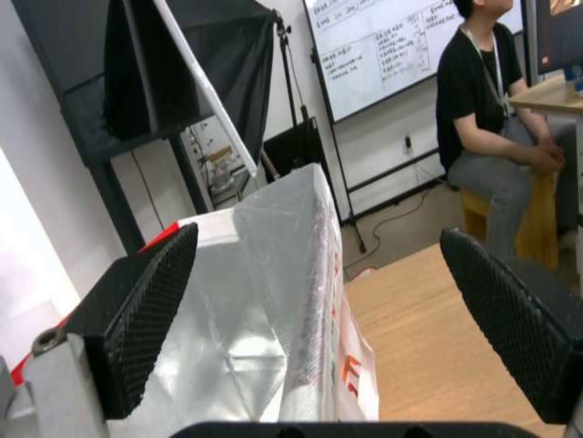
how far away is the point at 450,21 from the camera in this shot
Estimated at 216.9 centimeters.
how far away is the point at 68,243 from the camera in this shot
Estimated at 72.3 centimeters.
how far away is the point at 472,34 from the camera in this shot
Estimated at 141.8 centimeters.
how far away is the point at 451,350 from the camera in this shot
Estimated at 43.5 centimeters.
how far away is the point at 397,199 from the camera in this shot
Estimated at 276.7 centimeters.
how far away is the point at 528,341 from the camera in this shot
Estimated at 8.0 centimeters.
